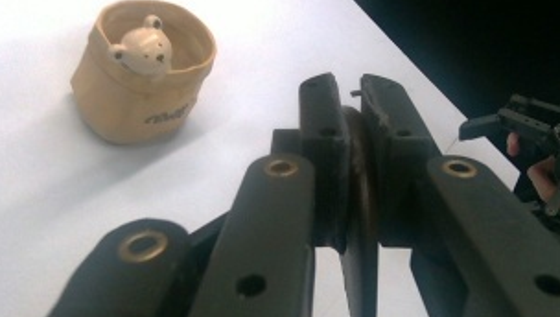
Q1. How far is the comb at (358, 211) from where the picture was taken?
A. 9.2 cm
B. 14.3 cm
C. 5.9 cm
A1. A

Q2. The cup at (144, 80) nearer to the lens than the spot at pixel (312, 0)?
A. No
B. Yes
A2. B

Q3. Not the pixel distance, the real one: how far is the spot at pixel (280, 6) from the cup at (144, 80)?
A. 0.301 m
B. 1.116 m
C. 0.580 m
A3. A

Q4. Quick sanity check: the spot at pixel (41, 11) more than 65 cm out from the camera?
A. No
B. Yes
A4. A

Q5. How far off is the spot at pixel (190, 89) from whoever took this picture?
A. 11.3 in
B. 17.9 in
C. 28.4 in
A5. A

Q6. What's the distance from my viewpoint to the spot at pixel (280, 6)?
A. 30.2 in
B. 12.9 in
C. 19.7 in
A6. C

